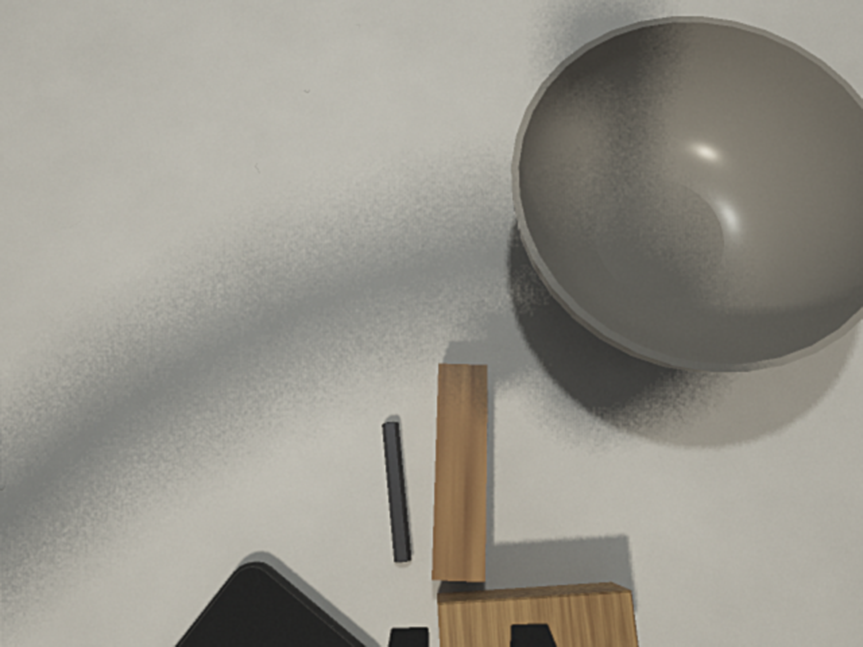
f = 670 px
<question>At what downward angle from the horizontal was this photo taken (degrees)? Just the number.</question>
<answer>75</answer>
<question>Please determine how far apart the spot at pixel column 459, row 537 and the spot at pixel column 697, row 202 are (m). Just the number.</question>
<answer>0.195</answer>
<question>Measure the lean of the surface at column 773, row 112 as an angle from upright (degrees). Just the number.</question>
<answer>29</answer>
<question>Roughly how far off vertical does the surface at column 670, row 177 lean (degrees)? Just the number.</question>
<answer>79</answer>
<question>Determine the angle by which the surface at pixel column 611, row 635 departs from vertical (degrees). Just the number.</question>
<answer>90</answer>
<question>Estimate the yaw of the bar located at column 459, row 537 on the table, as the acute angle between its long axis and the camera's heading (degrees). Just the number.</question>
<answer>3</answer>
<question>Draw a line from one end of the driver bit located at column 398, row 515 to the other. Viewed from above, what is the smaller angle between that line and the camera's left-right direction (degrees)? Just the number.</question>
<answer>84</answer>
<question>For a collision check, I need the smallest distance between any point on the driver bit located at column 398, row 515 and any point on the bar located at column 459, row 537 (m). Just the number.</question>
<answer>0.009</answer>
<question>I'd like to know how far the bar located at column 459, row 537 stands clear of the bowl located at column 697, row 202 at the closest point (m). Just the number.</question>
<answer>0.040</answer>
